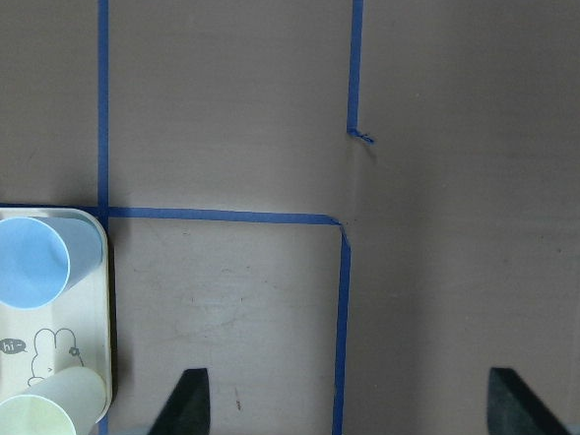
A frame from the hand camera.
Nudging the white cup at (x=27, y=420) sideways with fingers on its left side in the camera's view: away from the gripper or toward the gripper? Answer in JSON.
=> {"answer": "toward the gripper"}
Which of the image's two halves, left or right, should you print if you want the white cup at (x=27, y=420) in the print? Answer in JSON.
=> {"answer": "left"}
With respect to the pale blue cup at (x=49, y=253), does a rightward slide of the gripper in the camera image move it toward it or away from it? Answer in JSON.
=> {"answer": "away from it"}
